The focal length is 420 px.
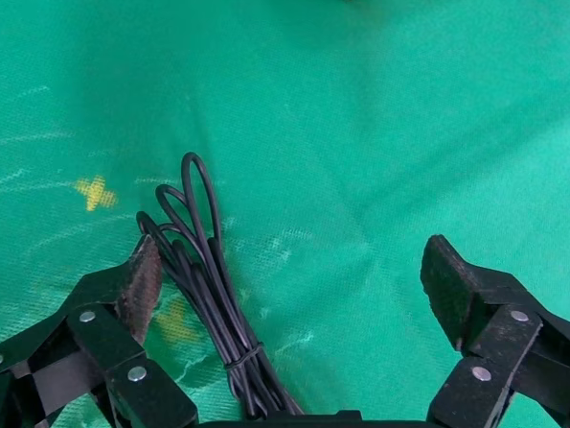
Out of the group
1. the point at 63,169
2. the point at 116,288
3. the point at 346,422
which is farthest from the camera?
the point at 63,169

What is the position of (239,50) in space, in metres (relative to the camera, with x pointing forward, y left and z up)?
(0.203, 0.022, 0.079)

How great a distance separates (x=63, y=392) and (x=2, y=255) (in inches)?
3.34

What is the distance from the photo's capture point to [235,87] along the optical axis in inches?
7.79

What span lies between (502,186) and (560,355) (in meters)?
0.161

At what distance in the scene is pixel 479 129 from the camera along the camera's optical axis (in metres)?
0.243

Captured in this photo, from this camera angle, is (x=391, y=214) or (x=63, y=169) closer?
(x=63, y=169)

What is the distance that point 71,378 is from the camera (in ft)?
0.308

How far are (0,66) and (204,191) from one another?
0.098 metres

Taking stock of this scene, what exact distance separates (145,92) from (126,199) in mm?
49

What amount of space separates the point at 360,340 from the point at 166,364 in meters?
0.086

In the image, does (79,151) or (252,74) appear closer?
(79,151)

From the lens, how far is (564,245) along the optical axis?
24.7 centimetres

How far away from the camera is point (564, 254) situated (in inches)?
9.65

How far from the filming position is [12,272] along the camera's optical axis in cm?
15.2

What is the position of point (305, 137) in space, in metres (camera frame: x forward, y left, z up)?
(0.204, -0.009, 0.037)

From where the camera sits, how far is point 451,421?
71mm

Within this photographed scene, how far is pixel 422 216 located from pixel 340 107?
0.069m

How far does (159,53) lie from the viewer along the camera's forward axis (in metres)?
0.190

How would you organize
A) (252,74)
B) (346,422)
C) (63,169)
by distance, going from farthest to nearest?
(252,74) > (63,169) > (346,422)

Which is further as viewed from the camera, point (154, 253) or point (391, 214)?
point (391, 214)

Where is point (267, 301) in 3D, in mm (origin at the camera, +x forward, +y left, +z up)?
(180, 8, -38)

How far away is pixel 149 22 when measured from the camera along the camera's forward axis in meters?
0.191
